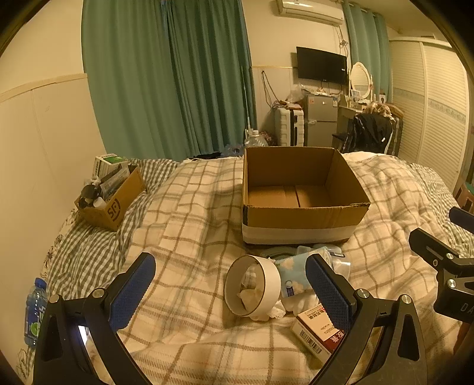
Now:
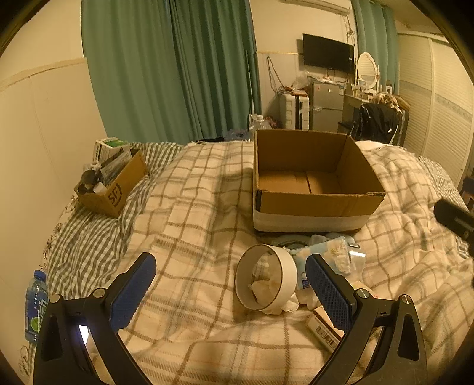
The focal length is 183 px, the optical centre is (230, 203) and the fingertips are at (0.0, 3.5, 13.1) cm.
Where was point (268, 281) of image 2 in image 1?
[254, 289]
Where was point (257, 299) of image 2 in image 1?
[245, 306]
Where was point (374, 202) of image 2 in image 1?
[359, 213]
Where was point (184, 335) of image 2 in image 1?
[176, 339]
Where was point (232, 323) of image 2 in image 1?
[221, 329]
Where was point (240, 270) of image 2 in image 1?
[229, 280]
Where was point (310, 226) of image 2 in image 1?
[298, 238]
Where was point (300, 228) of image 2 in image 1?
[288, 240]
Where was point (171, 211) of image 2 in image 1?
[166, 225]
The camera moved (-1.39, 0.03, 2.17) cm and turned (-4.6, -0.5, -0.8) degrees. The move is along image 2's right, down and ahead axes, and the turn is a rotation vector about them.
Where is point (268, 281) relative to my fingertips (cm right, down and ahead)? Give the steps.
Match in image 1: (254, 289)
Lens distortion: too large to triangulate
Depth: about 21.7 cm
Right of the camera: about 5.0 cm
Down from the camera: about 10.1 cm
From the fingertips = (right, down, depth) - fingertips = (5.0, 10.1, 21.7) - (0.0, 3.5, 13.1) = (5.0, 6.6, 8.6) cm
If I closed now, would that point be between the fingertips? no
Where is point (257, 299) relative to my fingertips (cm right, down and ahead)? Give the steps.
Match in image 1: (245, 306)
Lens distortion: too large to triangulate
Depth: about 21.5 cm
Right of the camera: about 3.6 cm
Down from the camera: about 12.7 cm
From the fingertips = (right, down, depth) - fingertips = (3.6, 12.7, 21.5) - (0.0, 3.5, 13.1) = (3.6, 9.2, 8.4) cm
If I closed now, would that point be between the fingertips? no
